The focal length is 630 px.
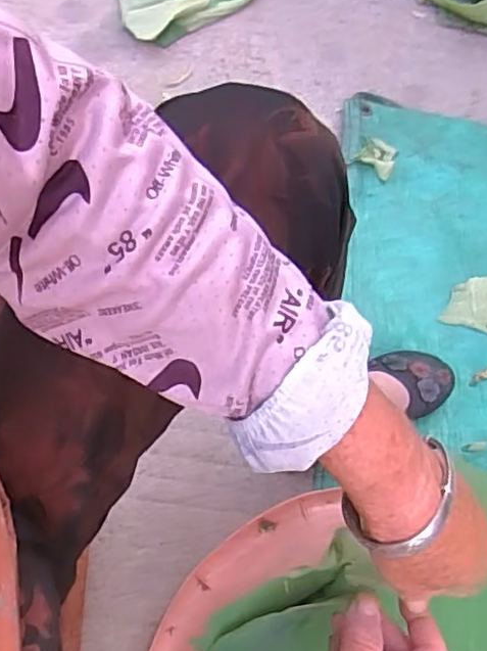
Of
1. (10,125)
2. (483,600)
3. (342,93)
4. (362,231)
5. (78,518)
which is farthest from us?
(342,93)

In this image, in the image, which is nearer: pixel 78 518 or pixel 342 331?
pixel 342 331

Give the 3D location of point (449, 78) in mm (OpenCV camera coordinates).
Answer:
(303, -362, 956)

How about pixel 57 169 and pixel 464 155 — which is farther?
pixel 464 155

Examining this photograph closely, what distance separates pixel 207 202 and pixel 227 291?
0.120 feet

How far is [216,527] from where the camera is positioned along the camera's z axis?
66.9 cm

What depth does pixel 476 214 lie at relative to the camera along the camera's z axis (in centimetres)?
86.5

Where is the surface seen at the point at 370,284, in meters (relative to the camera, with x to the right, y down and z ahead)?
(0.161, -0.051, 0.813)

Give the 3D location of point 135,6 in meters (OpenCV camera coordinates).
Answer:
(-0.154, -0.450, 0.918)

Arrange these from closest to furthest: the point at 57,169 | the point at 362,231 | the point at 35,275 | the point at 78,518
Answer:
the point at 57,169 < the point at 35,275 < the point at 78,518 < the point at 362,231

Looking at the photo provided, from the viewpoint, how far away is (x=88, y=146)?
0.235 metres

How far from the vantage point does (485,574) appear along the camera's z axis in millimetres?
314

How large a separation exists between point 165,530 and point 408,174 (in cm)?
56.3

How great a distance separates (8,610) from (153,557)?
409mm

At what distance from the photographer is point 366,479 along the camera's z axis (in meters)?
0.276

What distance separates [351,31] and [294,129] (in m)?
0.766

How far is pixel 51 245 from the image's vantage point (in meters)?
0.247

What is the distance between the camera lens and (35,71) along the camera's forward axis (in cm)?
21.7

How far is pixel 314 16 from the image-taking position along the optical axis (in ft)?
3.251

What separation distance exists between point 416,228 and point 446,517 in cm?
61.7

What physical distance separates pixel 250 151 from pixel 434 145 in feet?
2.166

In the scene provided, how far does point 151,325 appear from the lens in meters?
0.267
